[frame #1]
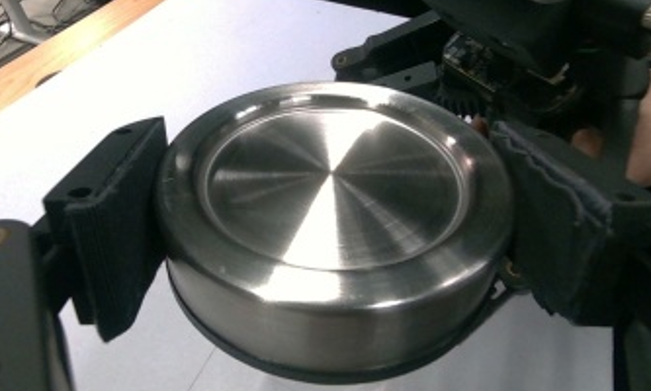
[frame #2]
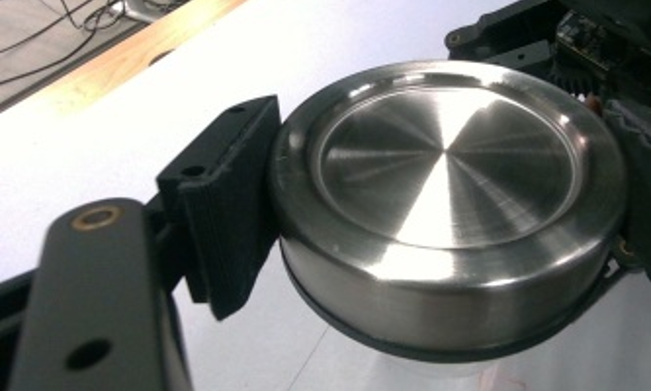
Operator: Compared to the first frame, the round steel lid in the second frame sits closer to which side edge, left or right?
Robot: Right
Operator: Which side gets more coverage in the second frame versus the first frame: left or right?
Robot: Left
